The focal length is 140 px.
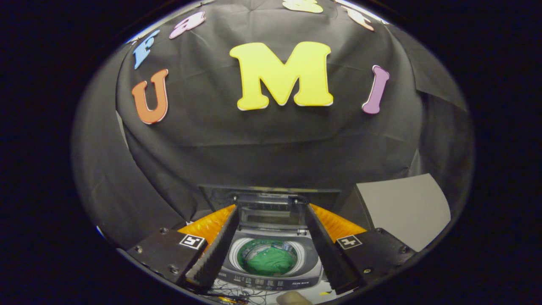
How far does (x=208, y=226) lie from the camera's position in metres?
0.095

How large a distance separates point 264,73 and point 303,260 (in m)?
0.773

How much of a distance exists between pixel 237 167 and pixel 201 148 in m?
0.214

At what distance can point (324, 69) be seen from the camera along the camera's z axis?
38.0 cm

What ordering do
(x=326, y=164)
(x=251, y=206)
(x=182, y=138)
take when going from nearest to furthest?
(x=251, y=206) < (x=182, y=138) < (x=326, y=164)

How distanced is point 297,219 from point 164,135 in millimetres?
754

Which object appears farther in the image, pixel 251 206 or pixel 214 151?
pixel 214 151

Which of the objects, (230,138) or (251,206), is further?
(230,138)

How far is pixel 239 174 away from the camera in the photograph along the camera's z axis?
2.371ft

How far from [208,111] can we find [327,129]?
1.700ft

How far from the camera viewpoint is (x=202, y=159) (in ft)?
2.172

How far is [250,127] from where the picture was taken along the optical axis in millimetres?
550

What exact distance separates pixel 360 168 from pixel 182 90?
3.341 ft

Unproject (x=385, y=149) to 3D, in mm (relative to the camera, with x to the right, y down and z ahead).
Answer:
(651, -56, 620)

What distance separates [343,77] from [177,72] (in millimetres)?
686

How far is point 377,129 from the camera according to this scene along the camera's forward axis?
22.39 inches

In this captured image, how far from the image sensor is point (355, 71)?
1.264 ft

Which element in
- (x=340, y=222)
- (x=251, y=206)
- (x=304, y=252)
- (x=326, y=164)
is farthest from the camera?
(x=326, y=164)

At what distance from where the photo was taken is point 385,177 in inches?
28.05

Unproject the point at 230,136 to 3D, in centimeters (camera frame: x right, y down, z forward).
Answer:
(-19.4, -10.9, 57.7)

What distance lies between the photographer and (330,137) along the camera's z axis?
23.67 inches

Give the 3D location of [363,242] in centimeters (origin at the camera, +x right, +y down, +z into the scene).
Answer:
(6.0, 6.5, 6.1)
